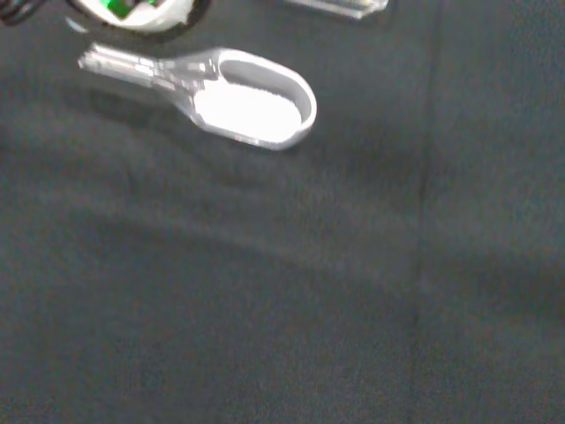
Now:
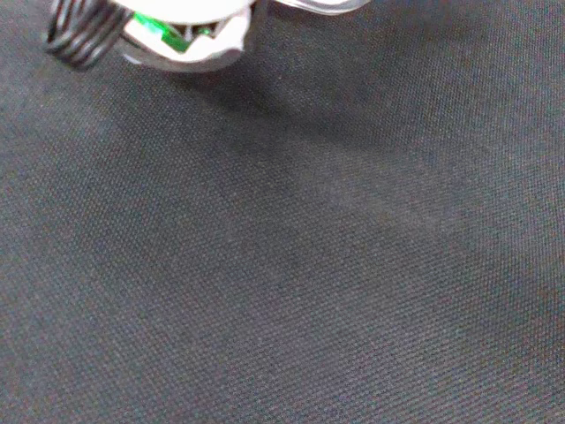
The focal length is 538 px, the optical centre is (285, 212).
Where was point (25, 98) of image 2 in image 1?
[114, 209]
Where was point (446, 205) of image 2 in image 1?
[337, 256]
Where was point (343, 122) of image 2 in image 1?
[283, 211]
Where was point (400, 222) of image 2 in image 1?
[312, 266]
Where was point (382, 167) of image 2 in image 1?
[304, 236]
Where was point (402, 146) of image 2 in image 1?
[315, 223]
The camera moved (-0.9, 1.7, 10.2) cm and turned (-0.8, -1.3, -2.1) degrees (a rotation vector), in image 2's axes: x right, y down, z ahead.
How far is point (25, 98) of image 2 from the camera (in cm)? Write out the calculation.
Same point in image 1: (114, 209)
Lens distortion: small
With the camera's turn undone = (114, 209) rotated by (0.8, 1.3, 2.1) degrees = (128, 196)
Shift in x = 128 - 25 = 103 px
Pixels from centre = 128 - 285 = -157 px
Depth = (focal length * move right - pixels from centre * move ahead) / shift = (538 * (-0.9) - (-157) * 10.2) / 103 = (-484.2 - (-1601.4)) / 103 = 1117.2 / 103 = 10.8 cm
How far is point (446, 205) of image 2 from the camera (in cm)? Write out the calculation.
Same point in image 1: (337, 256)
Lens distortion: small
With the camera's turn undone = (337, 256) rotated by (0.8, 1.3, 2.1) degrees = (348, 251)
Shift in x = 348 - 446 = -98 px
Pixels from centre = 348 - 285 = 63 px
Depth = (focal length * move right - pixels from centre * move ahead) / shift = (538 * (-0.9) - 63 * 10.2) / (-98) = (-484.2 - 642.6) / (-98) = -1126.8 / (-98) = 11.5 cm
